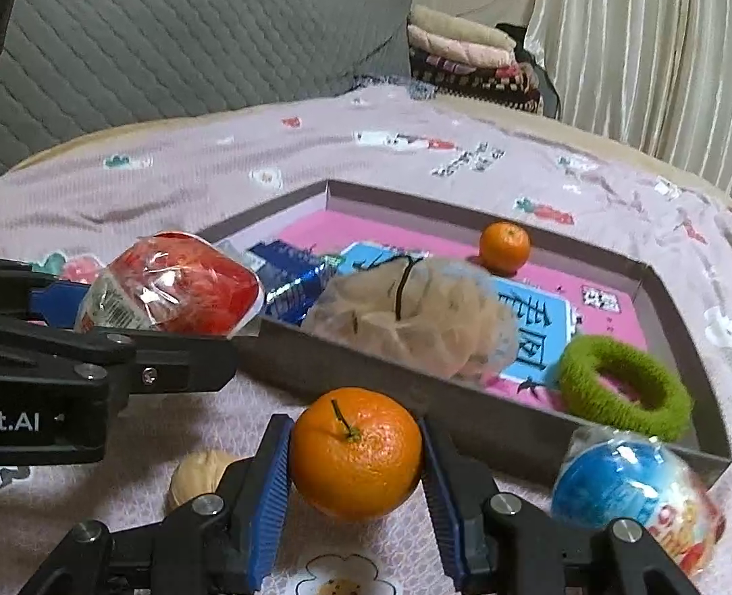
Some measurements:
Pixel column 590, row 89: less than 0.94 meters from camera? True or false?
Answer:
false
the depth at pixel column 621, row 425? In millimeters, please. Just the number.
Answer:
142
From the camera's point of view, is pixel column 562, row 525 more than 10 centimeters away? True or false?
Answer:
false
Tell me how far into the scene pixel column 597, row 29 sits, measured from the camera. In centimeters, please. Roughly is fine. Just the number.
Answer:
188
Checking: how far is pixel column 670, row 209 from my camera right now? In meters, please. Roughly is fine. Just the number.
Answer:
0.55
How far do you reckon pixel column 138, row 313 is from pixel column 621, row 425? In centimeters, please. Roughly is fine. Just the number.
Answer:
18
